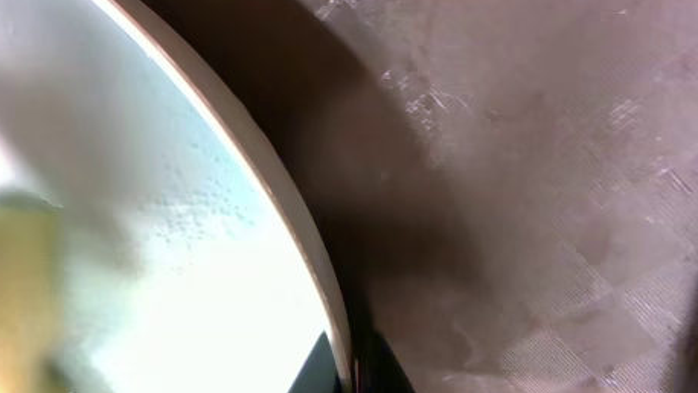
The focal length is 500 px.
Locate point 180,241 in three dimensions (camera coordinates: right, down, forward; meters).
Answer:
(-0.035, 0.009, 0.105)

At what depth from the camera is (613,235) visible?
0.076m

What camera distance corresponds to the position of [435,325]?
94 millimetres

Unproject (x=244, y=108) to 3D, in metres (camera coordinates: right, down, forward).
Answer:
(-0.019, -0.016, 0.089)

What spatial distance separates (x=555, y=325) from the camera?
0.086m

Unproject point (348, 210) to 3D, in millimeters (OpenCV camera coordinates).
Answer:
(0, 3, 90)

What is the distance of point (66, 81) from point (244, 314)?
0.195ft

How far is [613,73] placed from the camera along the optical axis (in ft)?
0.220

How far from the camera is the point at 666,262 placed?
0.246 ft

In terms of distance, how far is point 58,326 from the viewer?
126 millimetres

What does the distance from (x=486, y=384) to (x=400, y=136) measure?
52 millimetres

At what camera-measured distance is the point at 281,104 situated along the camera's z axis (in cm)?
8.6

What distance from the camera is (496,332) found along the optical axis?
9.1 centimetres

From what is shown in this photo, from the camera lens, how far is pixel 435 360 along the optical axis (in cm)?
9.8

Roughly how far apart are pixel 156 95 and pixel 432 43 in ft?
0.169

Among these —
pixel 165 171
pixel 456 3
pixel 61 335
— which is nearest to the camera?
pixel 456 3

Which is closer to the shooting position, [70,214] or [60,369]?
[70,214]

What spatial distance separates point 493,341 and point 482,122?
42 millimetres

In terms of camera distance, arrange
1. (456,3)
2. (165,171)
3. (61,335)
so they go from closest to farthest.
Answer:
(456,3) < (165,171) < (61,335)

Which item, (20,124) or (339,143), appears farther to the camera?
(20,124)

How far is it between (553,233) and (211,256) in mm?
67

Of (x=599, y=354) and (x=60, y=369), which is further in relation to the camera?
(x=60, y=369)

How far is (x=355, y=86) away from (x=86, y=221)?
0.072m
